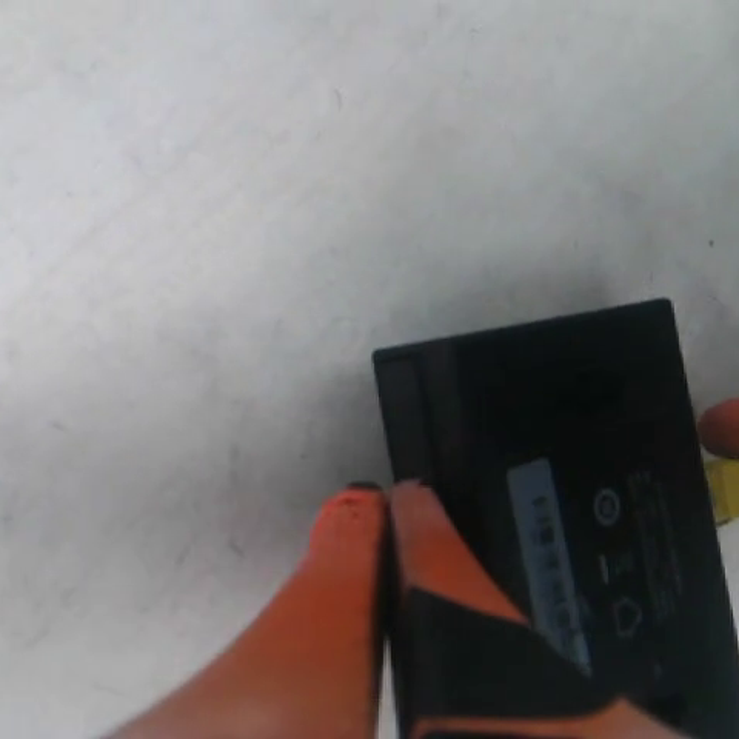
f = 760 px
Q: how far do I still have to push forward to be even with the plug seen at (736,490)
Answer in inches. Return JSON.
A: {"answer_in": 1.5}
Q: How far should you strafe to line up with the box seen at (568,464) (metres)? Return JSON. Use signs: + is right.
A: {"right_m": 0.030}
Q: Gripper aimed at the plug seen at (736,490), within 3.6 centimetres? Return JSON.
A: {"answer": false}
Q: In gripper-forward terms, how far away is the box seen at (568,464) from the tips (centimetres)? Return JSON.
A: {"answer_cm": 1.1}
